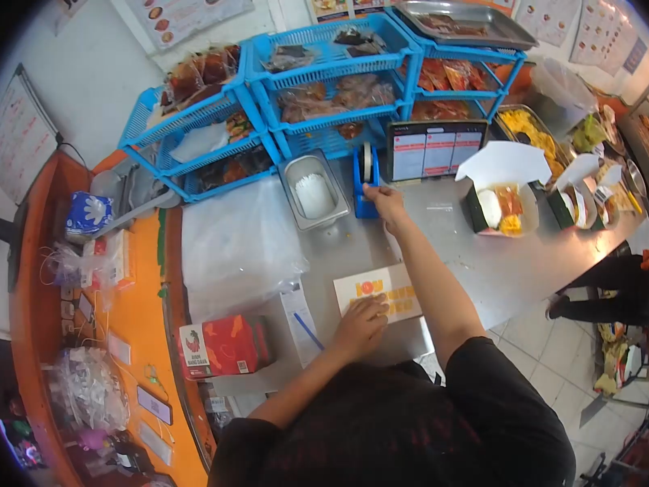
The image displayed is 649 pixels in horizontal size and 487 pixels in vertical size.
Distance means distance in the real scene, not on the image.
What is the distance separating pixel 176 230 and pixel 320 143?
1.623 feet

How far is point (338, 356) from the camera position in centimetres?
38.8

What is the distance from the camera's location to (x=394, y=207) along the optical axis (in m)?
0.435

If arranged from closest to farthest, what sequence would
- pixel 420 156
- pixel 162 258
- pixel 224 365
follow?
pixel 224 365, pixel 420 156, pixel 162 258

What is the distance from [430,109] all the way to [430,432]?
0.724 m

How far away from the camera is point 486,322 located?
1.538 feet

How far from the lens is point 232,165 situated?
636 mm

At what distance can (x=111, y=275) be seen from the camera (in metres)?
0.553

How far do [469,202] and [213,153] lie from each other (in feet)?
2.057

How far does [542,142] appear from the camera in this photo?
0.516 metres

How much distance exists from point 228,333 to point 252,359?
0.064 m

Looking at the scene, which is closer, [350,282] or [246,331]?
[246,331]

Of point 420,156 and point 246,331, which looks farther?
point 420,156

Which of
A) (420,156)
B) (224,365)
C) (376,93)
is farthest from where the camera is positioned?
(420,156)

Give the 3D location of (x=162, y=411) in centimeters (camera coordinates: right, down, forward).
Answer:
(-47.7, 47.3, 48.2)

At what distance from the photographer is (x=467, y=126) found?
0.446m

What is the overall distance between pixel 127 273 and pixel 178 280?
186 millimetres

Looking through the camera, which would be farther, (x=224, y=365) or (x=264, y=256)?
(x=264, y=256)

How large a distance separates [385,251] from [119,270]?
2.529 ft

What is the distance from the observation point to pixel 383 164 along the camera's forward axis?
578mm

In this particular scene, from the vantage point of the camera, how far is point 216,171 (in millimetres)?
651

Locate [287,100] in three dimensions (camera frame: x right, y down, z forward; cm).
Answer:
(-8.6, -32.7, 50.0)

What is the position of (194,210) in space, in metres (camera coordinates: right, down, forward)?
(-0.349, -0.091, 0.604)
